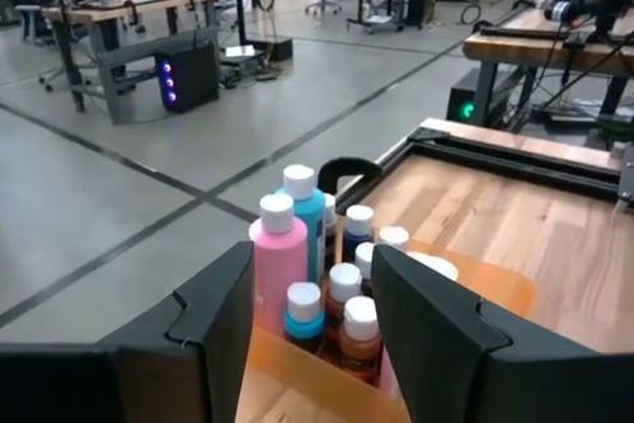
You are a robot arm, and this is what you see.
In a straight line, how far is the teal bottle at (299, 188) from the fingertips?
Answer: Approximately 25.6 centimetres
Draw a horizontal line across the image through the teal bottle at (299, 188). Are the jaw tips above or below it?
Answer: Below
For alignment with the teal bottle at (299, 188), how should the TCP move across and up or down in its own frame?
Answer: Right by 0.7 centimetres, down by 6.1 centimetres
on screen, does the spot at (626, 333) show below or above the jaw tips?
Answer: Below
